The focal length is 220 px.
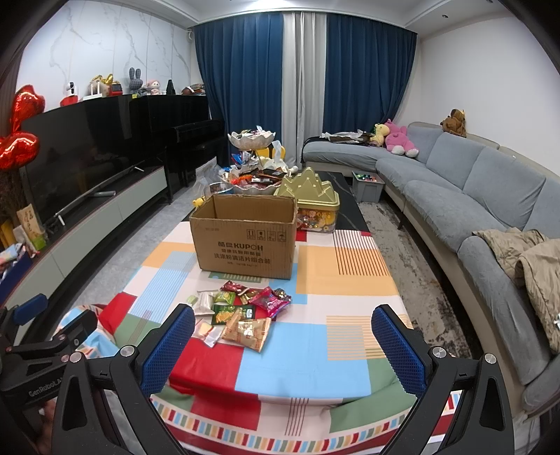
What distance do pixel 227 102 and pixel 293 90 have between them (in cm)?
89.8

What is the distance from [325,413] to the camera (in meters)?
0.276

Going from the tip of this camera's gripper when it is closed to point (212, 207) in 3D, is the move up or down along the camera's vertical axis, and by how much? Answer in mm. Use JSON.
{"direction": "up", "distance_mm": 129}

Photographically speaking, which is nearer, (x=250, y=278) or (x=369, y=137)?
(x=250, y=278)

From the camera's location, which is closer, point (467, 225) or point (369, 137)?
point (467, 225)

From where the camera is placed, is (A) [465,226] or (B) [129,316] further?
(A) [465,226]

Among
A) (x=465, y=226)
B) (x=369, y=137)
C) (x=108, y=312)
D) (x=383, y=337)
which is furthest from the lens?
(x=369, y=137)

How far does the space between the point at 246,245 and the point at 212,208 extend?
189 mm

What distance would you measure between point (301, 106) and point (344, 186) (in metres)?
1.961

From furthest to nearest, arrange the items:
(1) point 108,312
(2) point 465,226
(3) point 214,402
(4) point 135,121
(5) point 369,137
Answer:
(5) point 369,137, (4) point 135,121, (2) point 465,226, (1) point 108,312, (3) point 214,402

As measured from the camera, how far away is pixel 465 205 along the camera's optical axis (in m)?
0.925

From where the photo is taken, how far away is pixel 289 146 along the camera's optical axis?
2667 mm

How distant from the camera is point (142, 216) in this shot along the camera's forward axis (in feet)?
5.440

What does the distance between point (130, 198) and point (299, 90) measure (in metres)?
2.326

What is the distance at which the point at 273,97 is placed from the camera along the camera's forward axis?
2332 mm

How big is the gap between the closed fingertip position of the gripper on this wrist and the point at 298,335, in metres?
0.292

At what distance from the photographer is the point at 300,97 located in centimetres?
233.1

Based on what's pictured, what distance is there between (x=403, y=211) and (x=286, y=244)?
1.328 meters

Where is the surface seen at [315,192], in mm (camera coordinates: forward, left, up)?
(633, -98, 145)

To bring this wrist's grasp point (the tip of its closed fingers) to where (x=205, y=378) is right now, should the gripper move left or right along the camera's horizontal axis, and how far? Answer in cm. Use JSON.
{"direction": "left", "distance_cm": 13.3}

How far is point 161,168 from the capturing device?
5.377 feet

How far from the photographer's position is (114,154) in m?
1.292

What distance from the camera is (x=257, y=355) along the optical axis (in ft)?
1.127

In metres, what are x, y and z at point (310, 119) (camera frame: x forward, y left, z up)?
(2.527, -0.359, 1.611)

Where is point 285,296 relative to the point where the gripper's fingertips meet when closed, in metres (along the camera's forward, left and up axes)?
(0.319, -0.004, -0.082)

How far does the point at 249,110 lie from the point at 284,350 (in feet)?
9.362

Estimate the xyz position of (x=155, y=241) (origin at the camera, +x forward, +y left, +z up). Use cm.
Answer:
(136.4, 92.1, -0.3)
